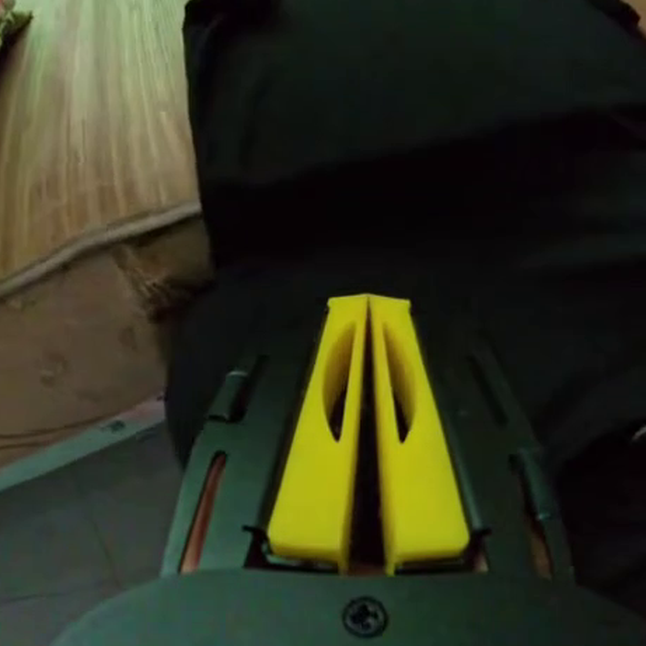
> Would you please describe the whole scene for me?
The view looks down over a dark gripper with two yellow fingers, with a large spread of dark cloth ahead of it. To the left there is a light brown striped surface with a raised edge, and grey flooring shows at the lower left. The lighting is rather dim.
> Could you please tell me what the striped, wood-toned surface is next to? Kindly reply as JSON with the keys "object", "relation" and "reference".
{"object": "striped wood-toned surface", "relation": "next to", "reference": "black fabric"}
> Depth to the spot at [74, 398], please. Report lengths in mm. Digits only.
294
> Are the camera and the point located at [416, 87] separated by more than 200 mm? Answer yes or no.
Yes.
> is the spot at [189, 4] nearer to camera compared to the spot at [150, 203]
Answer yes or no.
No.
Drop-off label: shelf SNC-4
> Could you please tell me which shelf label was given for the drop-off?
Shelf SNC-4
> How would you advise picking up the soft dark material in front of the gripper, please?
Pinch a fold and lift gently.
